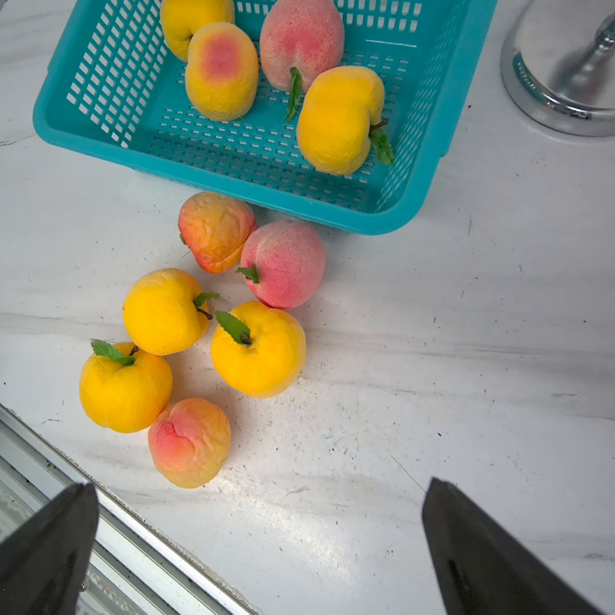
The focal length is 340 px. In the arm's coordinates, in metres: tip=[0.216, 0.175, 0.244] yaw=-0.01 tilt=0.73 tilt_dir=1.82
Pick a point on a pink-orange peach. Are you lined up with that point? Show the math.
Pink-orange peach: pixel (218, 223)
Where the gripper would land if lowered straight down: (316, 430)
Offset right in the image ~ -0.078 m
Offset up in the image ~ 0.166 m
Image right, in the arm's axes = (cos(yaw), sin(yaw)) = (cos(-0.01), sin(-0.01)) = (1.000, -0.010)
Image up, in the arm's axes = (-sin(yaw), cos(yaw)) = (0.010, 1.000)
Move = offset right * image right + offset up * image up = -0.078 * (1.000, -0.010) + 0.166 * (0.010, 1.000) = (-0.076, 0.167) m
Target = tip + move = (0.216, 0.175) + (-0.076, 0.167) = (0.140, 0.342) m
Length of the move = sqrt((-0.076)**2 + 0.167**2) = 0.183 m
Lined up (within 0.02 m)? 0.183 >= 0.02, so no
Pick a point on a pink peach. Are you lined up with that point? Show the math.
Pink peach: pixel (190, 430)
Where the gripper would land if lowered straight down: (316, 430)
Offset right in the image ~ -0.094 m
Offset up in the image ~ 0.003 m
Image right, in the arm's axes = (cos(yaw), sin(yaw)) = (cos(-0.01), sin(-0.01)) = (1.000, -0.010)
Image up, in the arm's axes = (-sin(yaw), cos(yaw)) = (0.010, 1.000)
Move = offset right * image right + offset up * image up = -0.094 * (1.000, -0.010) + 0.003 * (0.010, 1.000) = (-0.094, 0.004) m
Target = tip + move = (0.216, 0.175) + (-0.094, 0.004) = (0.122, 0.179) m
Length of the move = sqrt((-0.094)**2 + 0.004**2) = 0.094 m
Lined up (within 0.02 m)? 0.094 >= 0.02, so no
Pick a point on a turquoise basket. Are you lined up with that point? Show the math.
Turquoise basket: pixel (115, 111)
Where the gripper would land if lowered straight down: (316, 430)
Offset right in the image ~ -0.209 m
Offset up in the image ~ 0.312 m
Image right, in the arm's axes = (cos(yaw), sin(yaw)) = (cos(-0.01), sin(-0.01)) = (1.000, -0.010)
Image up, in the arm's axes = (-sin(yaw), cos(yaw)) = (0.010, 1.000)
Move = offset right * image right + offset up * image up = -0.209 * (1.000, -0.010) + 0.312 * (0.010, 1.000) = (-0.206, 0.314) m
Target = tip + move = (0.216, 0.175) + (-0.206, 0.314) = (0.010, 0.489) m
Length of the move = sqrt((-0.206)**2 + 0.314**2) = 0.376 m
Lined up (within 0.02 m)? 0.376 >= 0.02, so no
